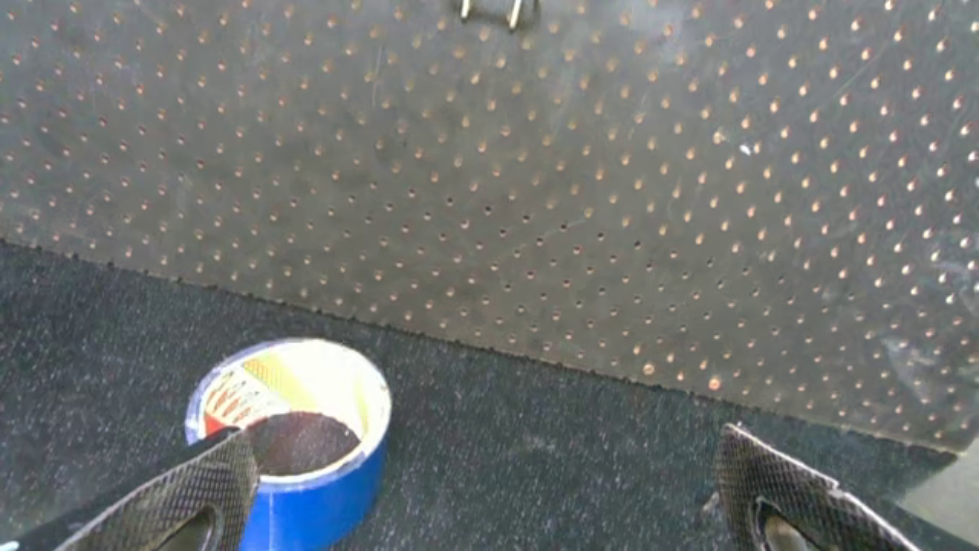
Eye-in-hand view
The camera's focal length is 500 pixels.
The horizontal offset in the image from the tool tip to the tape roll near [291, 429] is 0.12 m to the left.
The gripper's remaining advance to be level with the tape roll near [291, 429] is 0.12 m.
